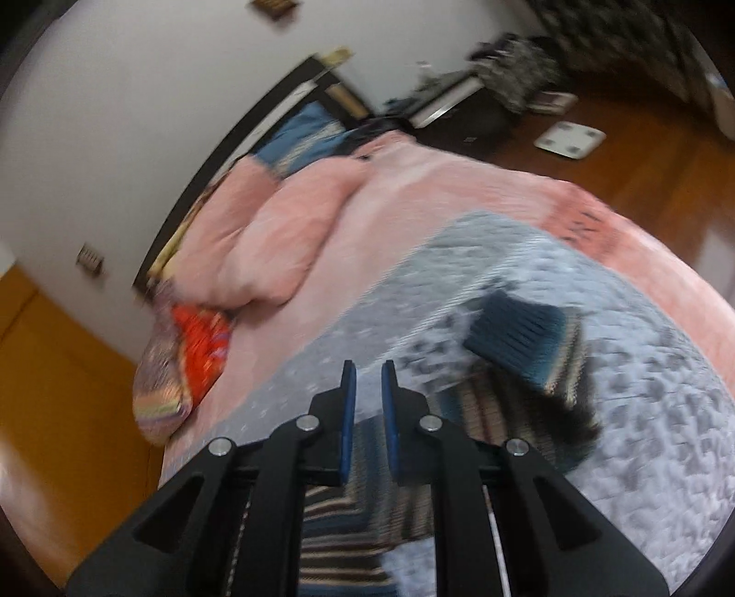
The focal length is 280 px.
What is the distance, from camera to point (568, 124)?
3.139 feet

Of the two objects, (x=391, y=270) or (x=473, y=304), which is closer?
(x=473, y=304)

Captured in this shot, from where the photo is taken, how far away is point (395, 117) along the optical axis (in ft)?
3.694

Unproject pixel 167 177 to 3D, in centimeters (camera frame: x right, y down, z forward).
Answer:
(-123.2, -75.6, 127.0)

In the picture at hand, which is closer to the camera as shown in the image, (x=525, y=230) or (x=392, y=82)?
(x=525, y=230)

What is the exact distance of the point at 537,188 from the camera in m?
0.381

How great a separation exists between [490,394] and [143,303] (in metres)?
2.388

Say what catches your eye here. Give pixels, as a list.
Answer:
- dark ribbed sleeve cuff (517, 338)

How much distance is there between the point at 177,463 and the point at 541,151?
205.4cm

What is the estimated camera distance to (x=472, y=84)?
1.040 meters

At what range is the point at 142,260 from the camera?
59.24 inches

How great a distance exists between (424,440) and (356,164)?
35.80 inches

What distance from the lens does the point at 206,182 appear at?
133.5 cm

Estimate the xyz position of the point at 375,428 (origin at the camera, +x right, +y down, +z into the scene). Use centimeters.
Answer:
(0.8, 15.9, 32.7)

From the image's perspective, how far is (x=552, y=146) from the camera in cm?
97.8

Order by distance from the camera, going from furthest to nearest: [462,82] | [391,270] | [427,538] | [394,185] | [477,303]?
[462,82]
[394,185]
[391,270]
[477,303]
[427,538]

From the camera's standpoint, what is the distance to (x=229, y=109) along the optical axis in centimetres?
116.2

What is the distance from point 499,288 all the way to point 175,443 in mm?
1255
